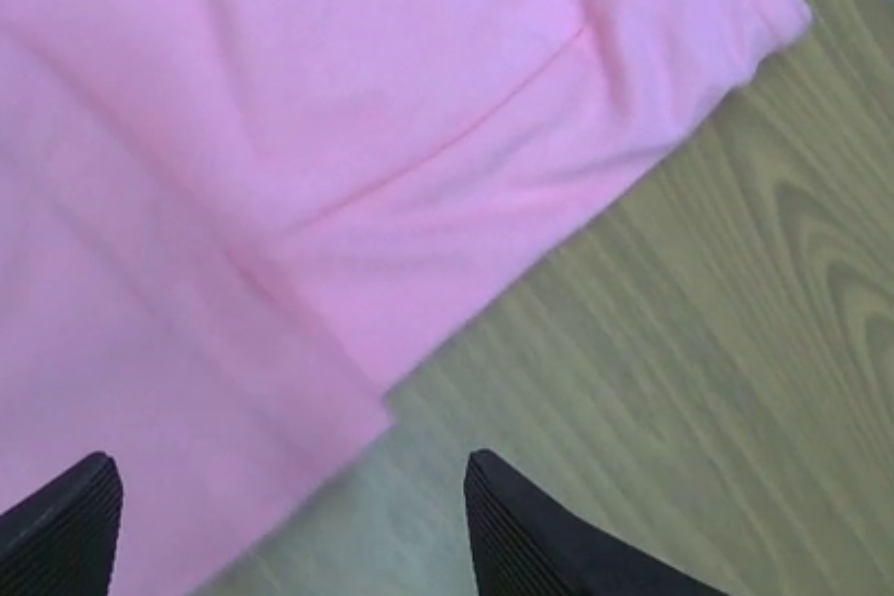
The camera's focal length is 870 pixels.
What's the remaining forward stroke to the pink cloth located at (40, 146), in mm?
108 mm
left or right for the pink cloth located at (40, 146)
Left
